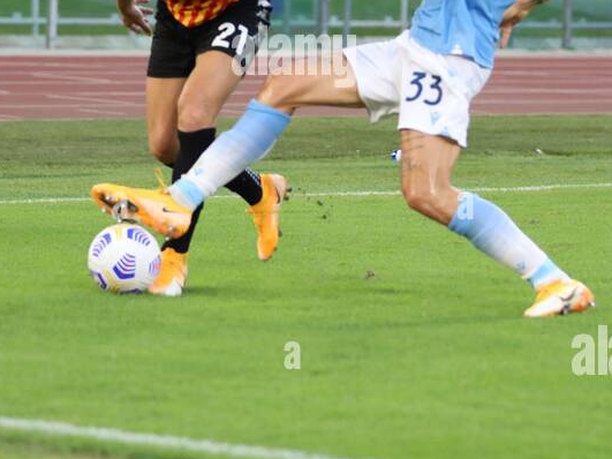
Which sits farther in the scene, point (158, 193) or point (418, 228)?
point (418, 228)

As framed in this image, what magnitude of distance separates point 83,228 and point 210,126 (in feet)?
6.71

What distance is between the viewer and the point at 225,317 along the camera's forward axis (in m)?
8.03

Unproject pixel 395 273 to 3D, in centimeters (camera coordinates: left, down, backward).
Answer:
(-40, 20, -940)

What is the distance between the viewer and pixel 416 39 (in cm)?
819

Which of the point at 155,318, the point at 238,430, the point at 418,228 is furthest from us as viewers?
the point at 418,228

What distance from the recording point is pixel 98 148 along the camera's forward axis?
15872 mm

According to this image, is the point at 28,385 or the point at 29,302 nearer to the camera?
the point at 28,385

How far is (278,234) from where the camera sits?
384 inches

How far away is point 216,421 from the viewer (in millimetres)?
6067

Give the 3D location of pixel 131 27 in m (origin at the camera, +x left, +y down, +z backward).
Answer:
(0.76, -0.88, -9.04)

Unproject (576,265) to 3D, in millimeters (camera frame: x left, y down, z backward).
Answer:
(-1268, 169, -9775)

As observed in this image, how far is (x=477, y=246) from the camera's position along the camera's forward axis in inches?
317

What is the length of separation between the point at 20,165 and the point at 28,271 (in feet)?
17.7

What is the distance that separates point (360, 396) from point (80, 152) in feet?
30.4

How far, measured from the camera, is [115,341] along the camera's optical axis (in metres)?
7.40

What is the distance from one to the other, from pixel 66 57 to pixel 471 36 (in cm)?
1966

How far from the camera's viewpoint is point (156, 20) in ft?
30.0

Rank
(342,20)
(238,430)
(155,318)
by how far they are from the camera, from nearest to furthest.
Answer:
(238,430)
(155,318)
(342,20)

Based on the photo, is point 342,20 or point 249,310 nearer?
point 249,310

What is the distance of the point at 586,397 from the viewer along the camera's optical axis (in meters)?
6.58

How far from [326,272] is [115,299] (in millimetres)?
1278

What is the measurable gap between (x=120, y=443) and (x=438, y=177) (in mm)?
2624
